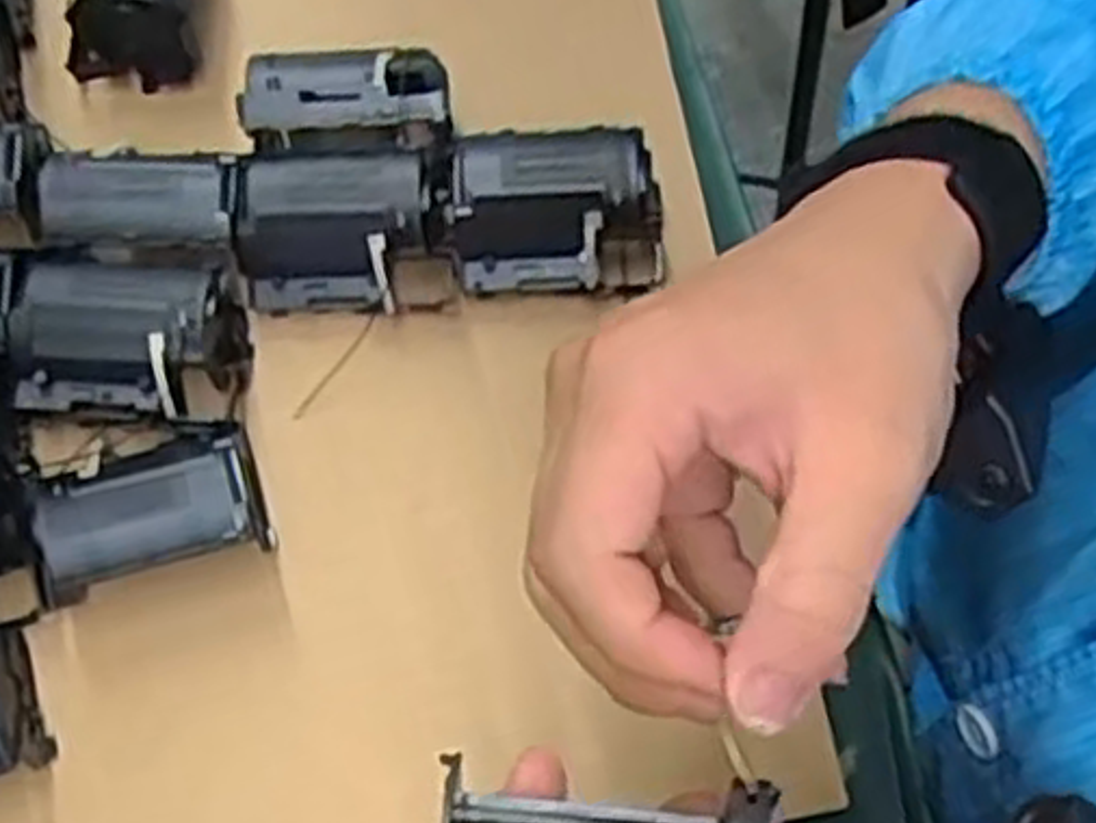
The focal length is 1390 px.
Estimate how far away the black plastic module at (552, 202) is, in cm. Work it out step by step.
Opposite edges: (439, 212), (664, 212)
Physical size ~ 7.7 cm
Size in pixels = 664 - 439 = 225 px
Distance from the camera = focal length * physical size / size in pixels = 1390 * 7.7 / 225 = 47.6 cm
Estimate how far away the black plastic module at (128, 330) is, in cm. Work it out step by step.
Opposite edges: (4, 333), (249, 348)
Physical size ~ 8.2 cm
Size in pixels = sqrt((249 - 4)**2 + (348 - 333)**2) = 245 px
Distance from the camera = focal length * physical size / size in pixels = 1390 * 8.2 / 245 = 46.5 cm
